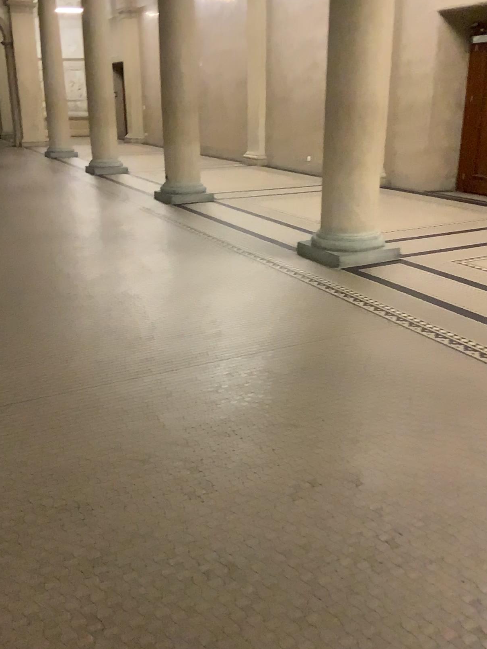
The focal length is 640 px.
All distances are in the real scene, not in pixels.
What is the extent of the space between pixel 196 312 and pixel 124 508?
2.24 m

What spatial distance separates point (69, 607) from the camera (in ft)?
6.54

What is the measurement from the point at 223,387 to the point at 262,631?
1644 millimetres

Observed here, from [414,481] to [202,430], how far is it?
977 mm

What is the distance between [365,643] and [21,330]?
3.06 m

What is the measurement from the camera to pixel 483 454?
2817 millimetres

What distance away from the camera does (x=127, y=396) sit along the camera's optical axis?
334 cm

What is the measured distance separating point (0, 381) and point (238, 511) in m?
1.72

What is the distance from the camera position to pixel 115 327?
4.25 meters

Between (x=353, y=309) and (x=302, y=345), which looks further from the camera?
(x=353, y=309)

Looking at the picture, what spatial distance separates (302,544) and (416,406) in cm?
124

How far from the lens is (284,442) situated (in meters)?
2.92

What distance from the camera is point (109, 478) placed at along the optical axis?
8.66ft

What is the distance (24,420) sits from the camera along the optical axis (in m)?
3.09

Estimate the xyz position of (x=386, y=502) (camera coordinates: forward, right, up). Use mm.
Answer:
(2492, 550, -683)

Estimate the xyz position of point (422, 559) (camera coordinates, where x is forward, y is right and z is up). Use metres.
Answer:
(2.19, 0.60, -0.79)

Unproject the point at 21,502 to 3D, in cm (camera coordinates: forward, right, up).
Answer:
(249, -85, -68)

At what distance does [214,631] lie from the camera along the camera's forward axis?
191cm

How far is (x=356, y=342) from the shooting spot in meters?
4.07
